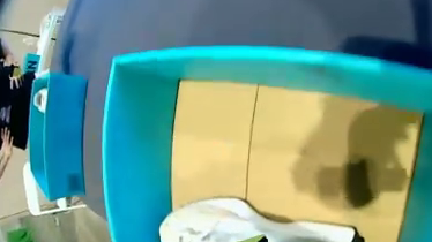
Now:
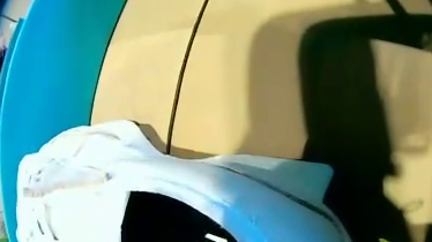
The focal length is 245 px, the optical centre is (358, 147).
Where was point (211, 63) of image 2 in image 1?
[267, 170]
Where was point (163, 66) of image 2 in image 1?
[232, 164]
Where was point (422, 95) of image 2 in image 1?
[384, 195]
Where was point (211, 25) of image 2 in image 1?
[262, 138]
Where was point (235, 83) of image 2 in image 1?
[283, 184]
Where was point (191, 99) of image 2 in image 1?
[257, 189]
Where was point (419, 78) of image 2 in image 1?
[383, 185]
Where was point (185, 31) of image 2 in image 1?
[242, 143]
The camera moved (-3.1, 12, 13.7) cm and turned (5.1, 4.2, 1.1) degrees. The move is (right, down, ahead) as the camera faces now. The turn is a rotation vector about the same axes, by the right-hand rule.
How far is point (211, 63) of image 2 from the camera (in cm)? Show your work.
Match in image 1: (267, 170)
Lens distortion: too large to triangulate
Depth by eye ≈ 14.9 cm
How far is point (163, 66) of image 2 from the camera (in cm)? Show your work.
Match in image 1: (232, 164)
Lens distortion: too large to triangulate
Depth by eye ≈ 14.6 cm
